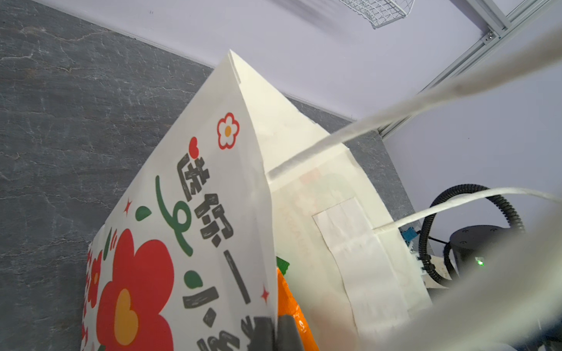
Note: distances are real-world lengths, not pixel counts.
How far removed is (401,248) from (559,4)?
81.9 cm

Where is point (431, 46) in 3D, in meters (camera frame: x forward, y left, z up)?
(0.733, -0.404, 0.325)

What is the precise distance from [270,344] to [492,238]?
1.084ft

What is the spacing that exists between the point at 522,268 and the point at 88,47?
0.578 meters

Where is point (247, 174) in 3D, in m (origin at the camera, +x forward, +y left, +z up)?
(0.113, 0.015, 0.000)

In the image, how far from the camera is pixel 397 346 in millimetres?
89

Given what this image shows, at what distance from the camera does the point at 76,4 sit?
18.14 inches

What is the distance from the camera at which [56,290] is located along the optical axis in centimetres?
25.7

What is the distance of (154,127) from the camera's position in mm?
425

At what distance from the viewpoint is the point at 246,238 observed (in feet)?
0.343

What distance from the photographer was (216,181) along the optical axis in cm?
12.4

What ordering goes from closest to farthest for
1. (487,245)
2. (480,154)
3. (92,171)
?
(487,245)
(92,171)
(480,154)

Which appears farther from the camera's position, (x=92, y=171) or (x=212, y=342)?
(x=92, y=171)

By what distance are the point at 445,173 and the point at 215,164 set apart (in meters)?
0.840

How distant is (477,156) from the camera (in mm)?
737

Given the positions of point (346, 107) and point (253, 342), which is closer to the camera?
point (253, 342)

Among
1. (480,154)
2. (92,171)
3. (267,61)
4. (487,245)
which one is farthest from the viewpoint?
(480,154)

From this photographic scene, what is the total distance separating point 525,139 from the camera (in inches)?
26.16

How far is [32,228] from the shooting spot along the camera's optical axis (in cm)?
27.1

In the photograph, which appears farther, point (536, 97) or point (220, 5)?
point (536, 97)

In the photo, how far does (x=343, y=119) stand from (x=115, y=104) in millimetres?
627

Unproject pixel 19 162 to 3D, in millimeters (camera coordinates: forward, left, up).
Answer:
(295, 311, 14)

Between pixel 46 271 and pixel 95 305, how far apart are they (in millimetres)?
110
